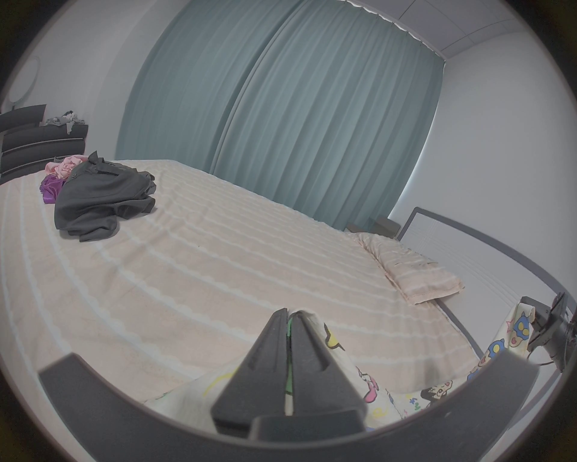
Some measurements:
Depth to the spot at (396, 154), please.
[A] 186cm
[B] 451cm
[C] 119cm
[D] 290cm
C
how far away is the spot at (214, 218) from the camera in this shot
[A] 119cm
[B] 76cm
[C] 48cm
C
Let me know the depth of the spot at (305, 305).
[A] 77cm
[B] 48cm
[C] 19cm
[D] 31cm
D
